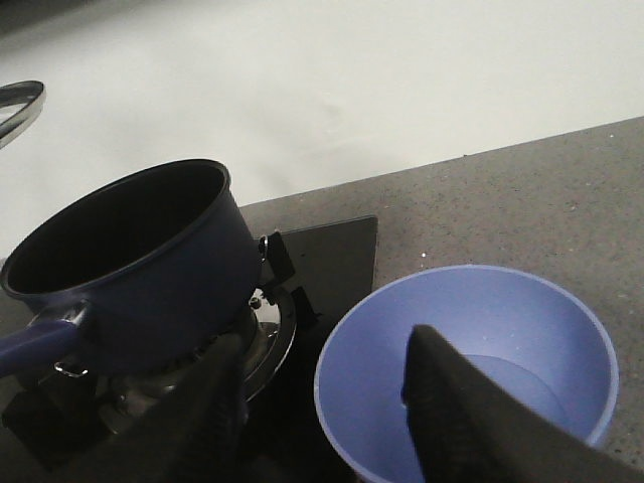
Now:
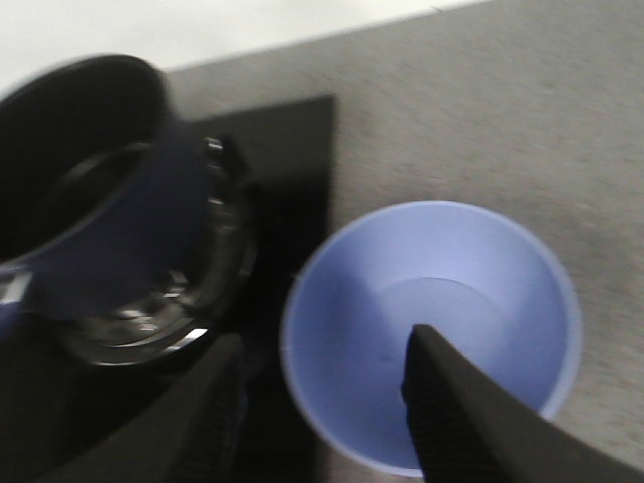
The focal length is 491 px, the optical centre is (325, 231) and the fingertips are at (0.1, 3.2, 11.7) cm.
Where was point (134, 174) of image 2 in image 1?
[195, 225]
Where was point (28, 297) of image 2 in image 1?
[85, 327]
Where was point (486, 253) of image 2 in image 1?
[520, 317]
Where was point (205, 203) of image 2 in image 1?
[252, 290]
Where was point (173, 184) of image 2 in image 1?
[226, 249]
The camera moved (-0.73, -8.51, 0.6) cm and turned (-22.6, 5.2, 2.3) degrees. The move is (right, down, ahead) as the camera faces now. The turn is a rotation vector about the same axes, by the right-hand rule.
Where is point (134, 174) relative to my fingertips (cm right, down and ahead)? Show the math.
Same point in image 1: (195, 225)
Lens distortion: small
Corrected for the turn = (195, 225) rotated by (22.6, -5.2, -2.3) degrees = (127, 23)
Parallax in y = 23 - 174 = -151 px
Pixels from centre = 23 - 231 = -208 px
Depth = (focal length * move down - pixels from centre * move ahead) / parallax = (491 * (-8.51) - (-208) * 0.6) / (-151) = (-4178.41 - (-124.8)) / (-151) = -4053.61 / (-151) = 26.8 cm
Right of the camera = (x - centre x) * depth / focal length = (134 - 325) * 26.8 / 491 = -10.4 cm
Down from the camera = (y - centre y) * depth / focal length = (174 - 231) * 26.8 / 491 = -3.1 cm
From the fingertips = (right, down, depth) - fingertips = (-10.4, -3.1, 26.8) - (0.1, 3.2, 11.7) = (-10.5, -6.3, 15.1) cm
If I closed now, would that point be between the fingertips? no
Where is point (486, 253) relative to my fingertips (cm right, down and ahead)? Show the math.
Same point in image 1: (520, 317)
Lens distortion: small
Corrected for the turn = (520, 317) rotated by (22.6, -5.2, -2.3) degrees = (471, 114)
Parallax in y = 114 - 253 = -139 px
Pixels from centre = 114 - 231 = -117 px
Depth = (focal length * move down - pixels from centre * move ahead) / parallax = (491 * (-8.51) - (-117) * 0.6) / (-139) = (-4178.41 - (-70.2)) / (-139) = -4108.21 / (-139) = 29.6 cm
Right of the camera = (x - centre x) * depth / focal length = (486 - 325) * 29.6 / 491 = 9.7 cm
Down from the camera = (y - centre y) * depth / focal length = (253 - 231) * 29.6 / 491 = 1.3 cm
From the fingertips = (right, down, depth) - fingertips = (9.7, 1.3, 29.6) - (0.1, 3.2, 11.7) = (9.6, -1.9, 17.9) cm
If I closed now, would that point be between the fingertips? no
